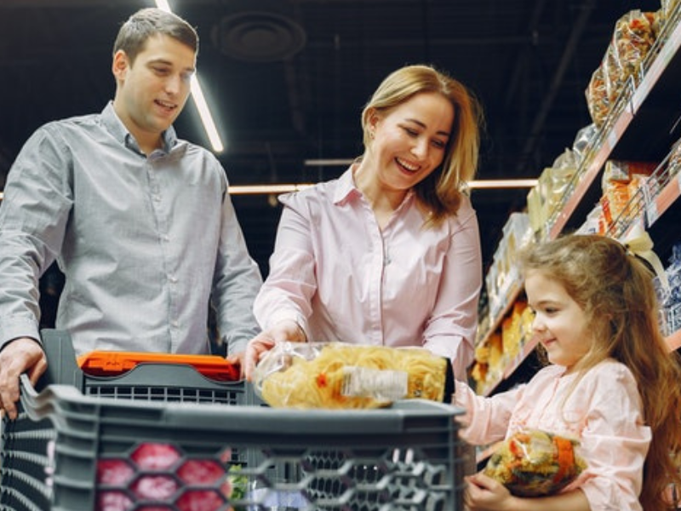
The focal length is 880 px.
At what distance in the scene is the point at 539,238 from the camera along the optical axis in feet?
14.7

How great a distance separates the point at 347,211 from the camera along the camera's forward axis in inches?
79.1

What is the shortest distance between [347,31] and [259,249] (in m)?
6.42

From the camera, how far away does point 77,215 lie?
6.08 ft

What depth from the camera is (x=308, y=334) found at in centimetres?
178

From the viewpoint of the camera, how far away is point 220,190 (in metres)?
2.06

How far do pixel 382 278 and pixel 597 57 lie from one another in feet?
27.9

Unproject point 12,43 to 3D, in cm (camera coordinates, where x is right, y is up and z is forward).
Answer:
(-340, 219, 909)

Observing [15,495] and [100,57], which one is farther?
[100,57]

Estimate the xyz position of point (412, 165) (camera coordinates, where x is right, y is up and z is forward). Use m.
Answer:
(0.16, 0.20, 1.96)

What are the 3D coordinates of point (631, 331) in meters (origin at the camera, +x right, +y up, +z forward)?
(0.64, -0.17, 1.92)

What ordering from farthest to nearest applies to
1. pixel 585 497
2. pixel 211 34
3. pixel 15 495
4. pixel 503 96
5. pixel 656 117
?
pixel 503 96, pixel 211 34, pixel 656 117, pixel 585 497, pixel 15 495

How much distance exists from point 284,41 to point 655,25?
4.61 meters

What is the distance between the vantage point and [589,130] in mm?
3908

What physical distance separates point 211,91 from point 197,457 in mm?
9676

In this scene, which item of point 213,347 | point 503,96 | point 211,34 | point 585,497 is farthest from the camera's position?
point 213,347

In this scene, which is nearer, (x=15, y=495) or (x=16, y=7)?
(x=15, y=495)

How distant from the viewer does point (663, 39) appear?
104 inches

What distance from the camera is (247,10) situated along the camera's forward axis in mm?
7324

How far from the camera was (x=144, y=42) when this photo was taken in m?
2.06

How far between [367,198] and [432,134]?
0.71 feet

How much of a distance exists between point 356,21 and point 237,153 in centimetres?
359

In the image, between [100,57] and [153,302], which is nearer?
[153,302]
